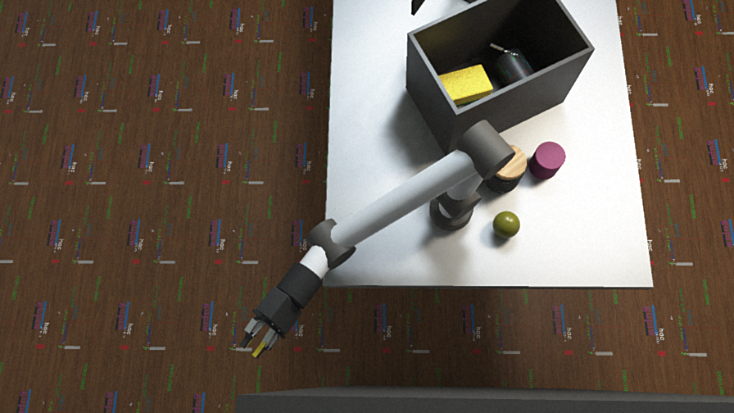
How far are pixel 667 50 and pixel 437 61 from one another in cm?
135.9

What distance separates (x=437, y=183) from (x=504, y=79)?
40.9 cm

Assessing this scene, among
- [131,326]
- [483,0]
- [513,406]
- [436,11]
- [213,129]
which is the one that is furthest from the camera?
[213,129]

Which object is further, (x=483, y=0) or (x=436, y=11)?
(x=436, y=11)

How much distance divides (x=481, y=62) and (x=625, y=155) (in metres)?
0.384

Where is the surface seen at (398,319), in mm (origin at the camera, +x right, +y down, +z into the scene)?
(106, 380, 1932)

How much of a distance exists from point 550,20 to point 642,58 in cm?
120.5

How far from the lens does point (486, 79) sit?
1.247 meters

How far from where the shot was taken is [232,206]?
2079 mm

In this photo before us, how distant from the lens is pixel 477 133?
95.9 centimetres

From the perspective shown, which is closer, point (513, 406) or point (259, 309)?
point (513, 406)

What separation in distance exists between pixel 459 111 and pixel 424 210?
0.855 ft

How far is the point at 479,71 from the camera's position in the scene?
1.256 m

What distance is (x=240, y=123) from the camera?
85.65 inches

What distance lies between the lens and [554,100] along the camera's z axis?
125.7 centimetres

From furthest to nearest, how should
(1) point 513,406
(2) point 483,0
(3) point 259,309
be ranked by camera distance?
(2) point 483,0
(3) point 259,309
(1) point 513,406

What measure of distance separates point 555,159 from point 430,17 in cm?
47.1

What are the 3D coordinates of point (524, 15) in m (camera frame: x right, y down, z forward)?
(0.349, -0.423, 1.266)

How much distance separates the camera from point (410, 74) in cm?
124.6

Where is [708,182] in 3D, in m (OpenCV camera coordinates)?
(1.202, -0.085, 2.015)

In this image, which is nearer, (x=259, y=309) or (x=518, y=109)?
(x=259, y=309)

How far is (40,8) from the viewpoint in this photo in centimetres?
237.6

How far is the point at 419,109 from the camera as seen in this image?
4.270 ft
